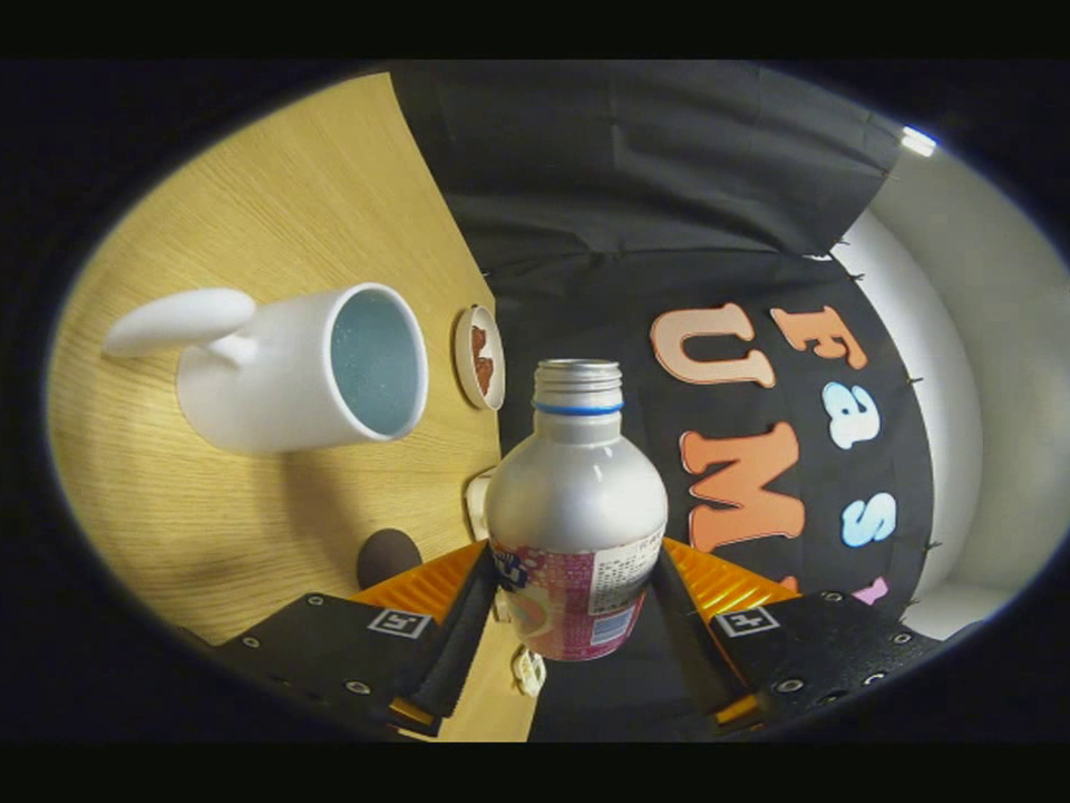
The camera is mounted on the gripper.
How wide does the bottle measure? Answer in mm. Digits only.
58
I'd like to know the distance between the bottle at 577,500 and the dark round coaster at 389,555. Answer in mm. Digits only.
229
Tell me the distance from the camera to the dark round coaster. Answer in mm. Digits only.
248
